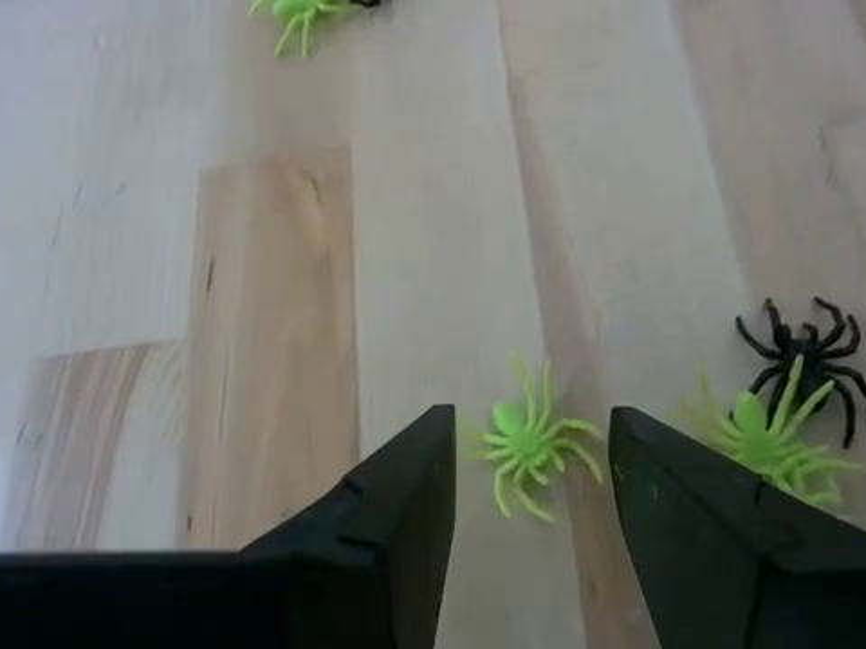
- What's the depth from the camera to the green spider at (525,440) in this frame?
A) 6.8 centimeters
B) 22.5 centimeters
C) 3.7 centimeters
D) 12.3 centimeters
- D)
